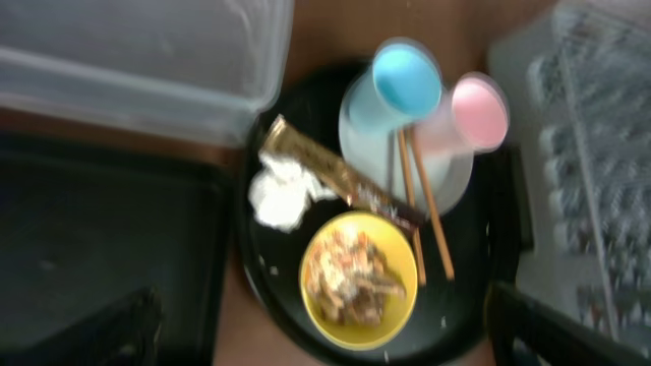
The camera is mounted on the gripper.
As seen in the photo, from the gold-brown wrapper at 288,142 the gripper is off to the right.
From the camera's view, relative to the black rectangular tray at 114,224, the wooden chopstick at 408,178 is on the right.
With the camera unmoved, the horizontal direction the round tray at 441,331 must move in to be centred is left.
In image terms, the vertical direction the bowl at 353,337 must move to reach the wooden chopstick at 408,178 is up.
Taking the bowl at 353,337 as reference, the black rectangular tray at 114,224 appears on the left side in the photo.
